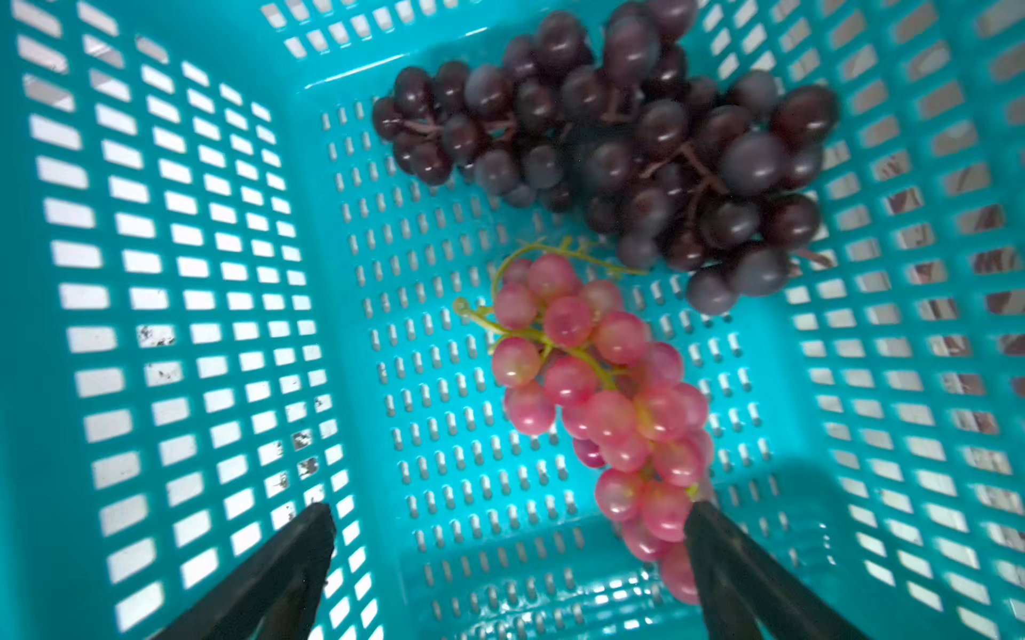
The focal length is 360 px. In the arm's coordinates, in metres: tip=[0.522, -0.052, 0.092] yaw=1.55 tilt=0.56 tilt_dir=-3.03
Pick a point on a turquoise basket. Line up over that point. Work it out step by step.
Turquoise basket: at (167, 277)
Spot straight below the gripper: (524, 448)
Offset right in the image: about -0.110 m
Offset up in the image: about 0.063 m
Image right, in the arm's axes = (cos(yaw), sin(yaw)) = (cos(1.55), sin(1.55)) = (0.021, 1.000)
Image up, in the arm's axes = (-sin(yaw), cos(yaw)) = (-1.000, 0.021)
Move = offset right * image right + offset up * image up = -0.110 * (0.021, 1.000) + 0.063 * (-1.000, 0.021) = (-0.065, -0.109) m
New position = tip + move = (0.522, -0.052) + (-0.065, -0.109) = (0.457, -0.161) m
Length of the move = sqrt((-0.065)^2 + (-0.109)^2) = 0.127 m
Lined up before the move (within 0.02 m)? 0.127 >= 0.02, so no
